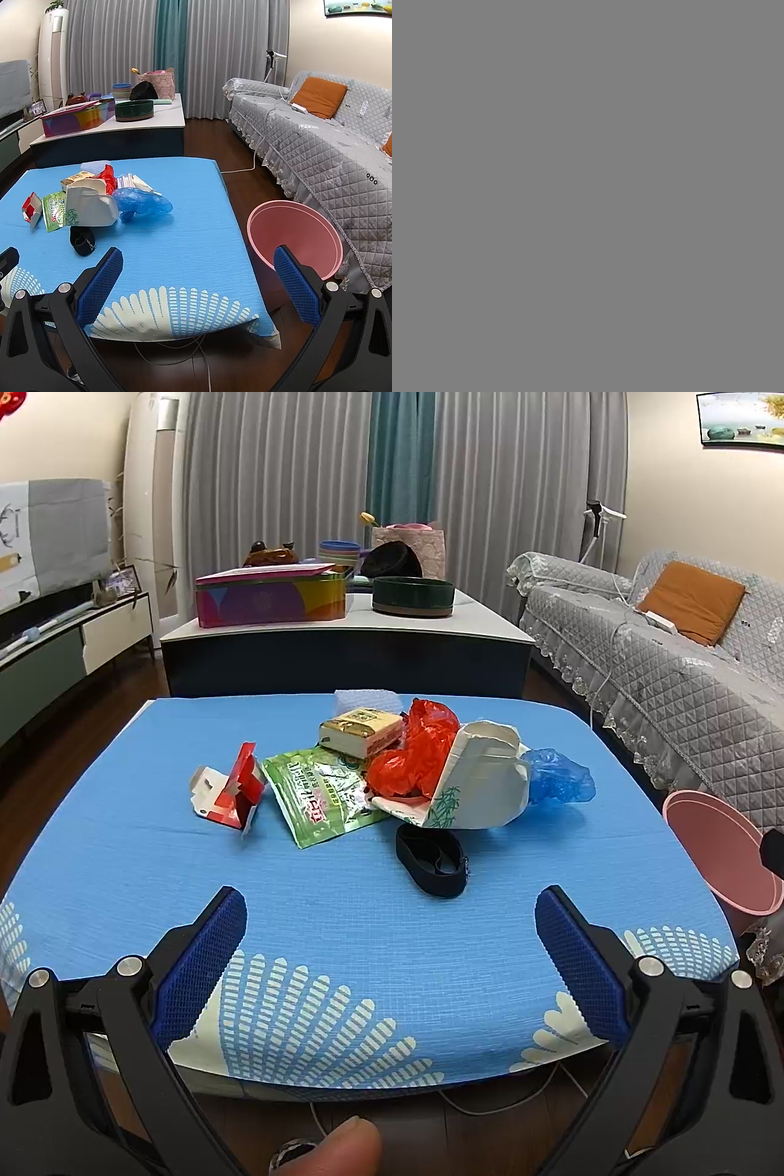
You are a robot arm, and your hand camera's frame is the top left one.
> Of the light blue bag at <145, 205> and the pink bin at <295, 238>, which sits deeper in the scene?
the pink bin
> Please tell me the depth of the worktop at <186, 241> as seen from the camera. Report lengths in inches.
12.0 in
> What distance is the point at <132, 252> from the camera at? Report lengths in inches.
11.0 in
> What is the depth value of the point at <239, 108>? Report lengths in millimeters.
1447 mm
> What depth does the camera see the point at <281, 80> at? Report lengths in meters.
1.916 m
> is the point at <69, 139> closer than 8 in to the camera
no
